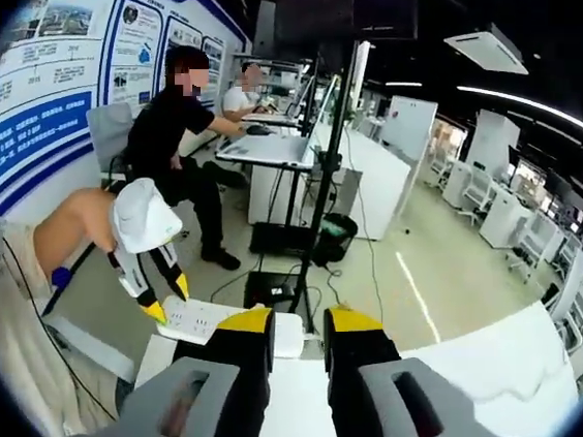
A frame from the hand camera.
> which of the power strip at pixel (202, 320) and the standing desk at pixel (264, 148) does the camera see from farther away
The standing desk.
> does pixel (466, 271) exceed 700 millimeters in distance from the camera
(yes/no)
Yes.
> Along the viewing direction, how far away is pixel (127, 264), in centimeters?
Roughly 21.2 centimeters.
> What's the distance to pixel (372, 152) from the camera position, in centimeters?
Roughly 166.1 centimeters.
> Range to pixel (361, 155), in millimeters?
Roughly 1573 millimeters.
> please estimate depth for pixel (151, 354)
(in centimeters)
Roughly 22.2 centimeters.
